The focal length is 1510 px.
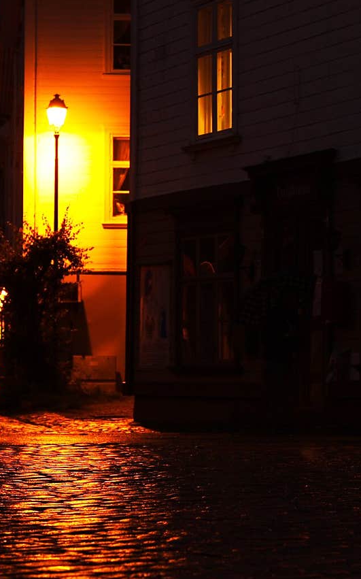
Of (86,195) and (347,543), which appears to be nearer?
(347,543)

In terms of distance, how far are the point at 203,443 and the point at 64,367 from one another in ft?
29.9

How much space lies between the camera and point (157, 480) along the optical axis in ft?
37.1

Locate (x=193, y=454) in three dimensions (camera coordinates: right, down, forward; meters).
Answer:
(0.12, 1.51, 13.83)

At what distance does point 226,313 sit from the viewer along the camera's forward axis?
2037cm

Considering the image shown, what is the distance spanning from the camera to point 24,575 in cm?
694

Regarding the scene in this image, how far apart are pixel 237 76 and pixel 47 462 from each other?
8466mm

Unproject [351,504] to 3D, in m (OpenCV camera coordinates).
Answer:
(1.09, 1.37, 9.61)

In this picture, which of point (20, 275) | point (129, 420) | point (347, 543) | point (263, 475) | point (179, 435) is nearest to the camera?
point (347, 543)

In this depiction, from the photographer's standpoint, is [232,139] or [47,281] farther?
[47,281]

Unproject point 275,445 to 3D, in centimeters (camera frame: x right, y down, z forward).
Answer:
(96, 157, 1525)

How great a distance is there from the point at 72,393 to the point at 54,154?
8.62m

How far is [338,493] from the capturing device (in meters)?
10.3

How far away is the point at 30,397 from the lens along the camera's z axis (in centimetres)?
2286

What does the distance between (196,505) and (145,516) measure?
1.91ft

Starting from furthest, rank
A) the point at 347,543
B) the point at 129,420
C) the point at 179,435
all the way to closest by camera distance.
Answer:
the point at 129,420, the point at 179,435, the point at 347,543

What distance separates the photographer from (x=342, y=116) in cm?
1802

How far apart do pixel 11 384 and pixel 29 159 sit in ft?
28.8

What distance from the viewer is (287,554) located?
7.52 meters

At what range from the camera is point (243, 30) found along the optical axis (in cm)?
1994

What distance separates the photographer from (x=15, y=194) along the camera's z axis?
34838 millimetres

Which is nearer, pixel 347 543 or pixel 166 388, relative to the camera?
pixel 347 543

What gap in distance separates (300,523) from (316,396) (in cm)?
1020
